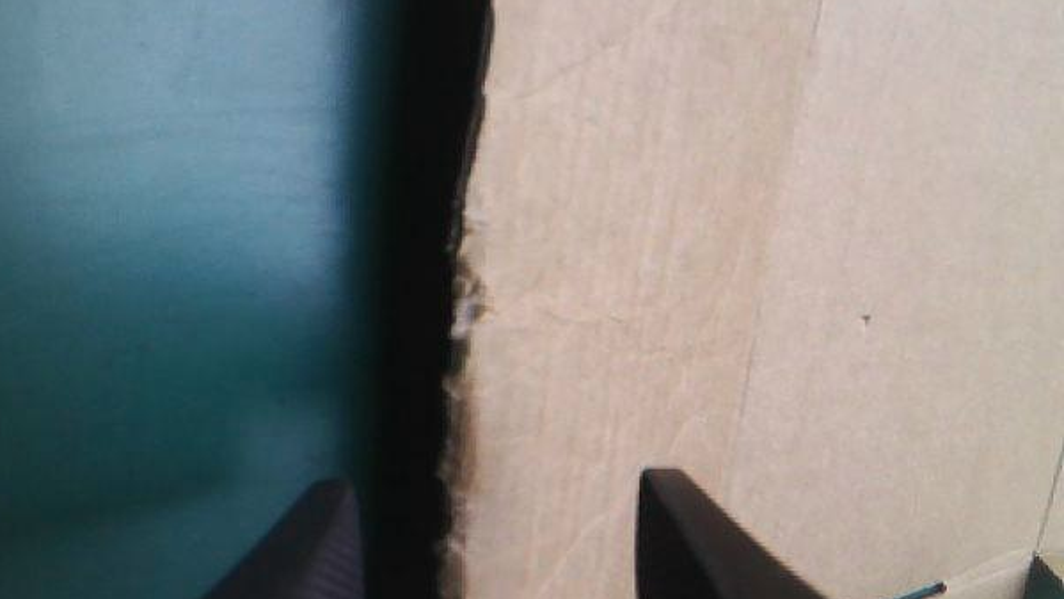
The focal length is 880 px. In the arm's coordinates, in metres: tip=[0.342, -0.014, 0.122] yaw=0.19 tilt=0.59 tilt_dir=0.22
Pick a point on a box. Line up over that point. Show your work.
Box: at (674, 281)
Going straight down, the gripper lands at: (370, 431)
Offset right in the picture: about 0.065 m
Offset up in the picture: about 0.015 m
Picture right, in the arm's axes = (cos(yaw), sin(yaw)) = (cos(0.19), sin(0.19)) = (0.982, 0.189)
Picture up, in the arm's axes = (-sin(yaw), cos(yaw)) = (-0.189, 0.982)
Move = offset right * picture right + offset up * picture up = 0.065 * (0.982, 0.189) + 0.015 * (-0.189, 0.982) = (0.061, 0.027) m
Target = tip + move = (0.342, -0.014) + (0.061, 0.027) = (0.403, 0.013) m
Distance to move = sqrt(0.061^2 + 0.027^2) = 0.067 m
Lined up already (within 0.02 m)? 0.067 >= 0.02, so no
